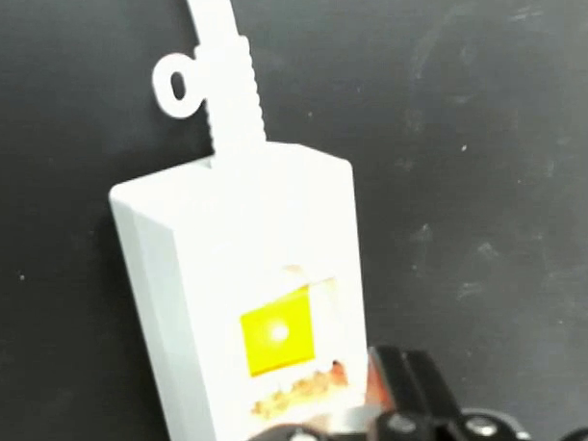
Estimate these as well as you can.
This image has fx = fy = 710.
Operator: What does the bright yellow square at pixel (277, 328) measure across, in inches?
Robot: 0.7 in.
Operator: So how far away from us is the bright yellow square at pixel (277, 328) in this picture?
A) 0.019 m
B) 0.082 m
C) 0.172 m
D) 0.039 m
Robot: C)
